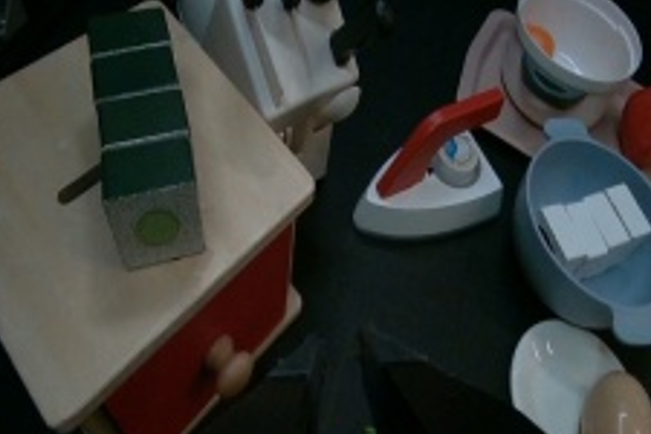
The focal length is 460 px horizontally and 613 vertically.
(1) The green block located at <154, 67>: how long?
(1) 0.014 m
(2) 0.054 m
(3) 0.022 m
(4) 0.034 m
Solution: 4
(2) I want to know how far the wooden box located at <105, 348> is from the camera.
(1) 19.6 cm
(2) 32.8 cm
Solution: 1
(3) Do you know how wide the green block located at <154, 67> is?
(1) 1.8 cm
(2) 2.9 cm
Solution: 1
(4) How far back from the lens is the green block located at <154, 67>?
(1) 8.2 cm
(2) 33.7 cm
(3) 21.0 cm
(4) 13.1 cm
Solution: 3
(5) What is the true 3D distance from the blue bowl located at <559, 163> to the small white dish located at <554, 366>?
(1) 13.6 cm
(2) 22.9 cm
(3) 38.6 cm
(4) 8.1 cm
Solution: 1
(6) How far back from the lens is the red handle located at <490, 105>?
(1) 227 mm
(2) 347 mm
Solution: 2
